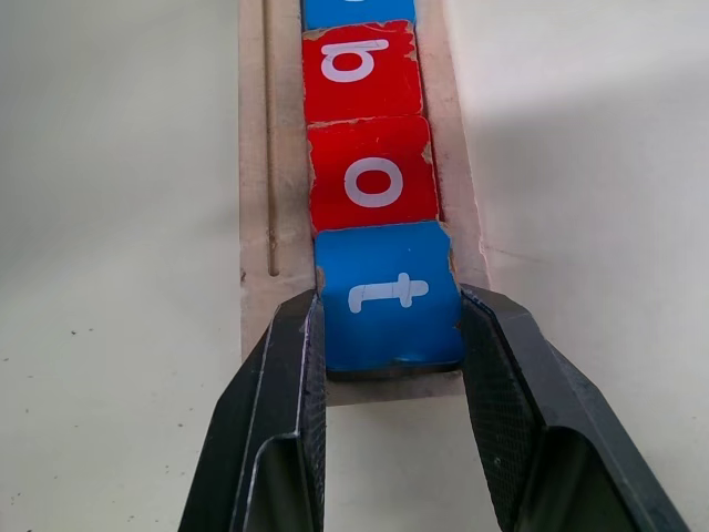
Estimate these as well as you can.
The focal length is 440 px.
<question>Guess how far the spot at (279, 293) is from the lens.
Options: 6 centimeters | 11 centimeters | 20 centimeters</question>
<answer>11 centimeters</answer>
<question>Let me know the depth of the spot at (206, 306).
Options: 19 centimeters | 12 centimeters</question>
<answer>12 centimeters</answer>
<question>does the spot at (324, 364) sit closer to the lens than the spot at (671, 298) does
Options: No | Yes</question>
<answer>Yes</answer>
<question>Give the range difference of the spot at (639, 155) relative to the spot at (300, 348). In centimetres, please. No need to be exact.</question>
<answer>5 centimeters.</answer>
